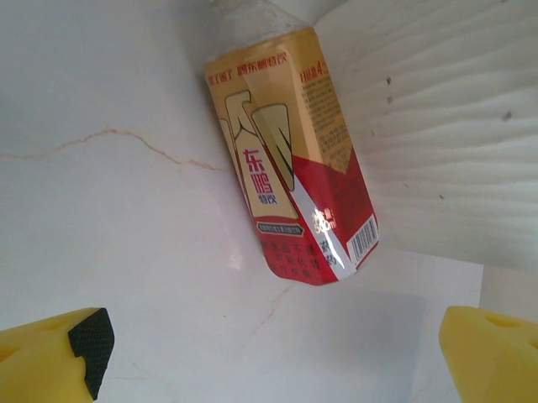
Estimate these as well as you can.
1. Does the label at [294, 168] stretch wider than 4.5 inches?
nope
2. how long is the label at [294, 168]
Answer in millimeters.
131 millimeters
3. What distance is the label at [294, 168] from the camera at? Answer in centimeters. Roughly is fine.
17 centimeters
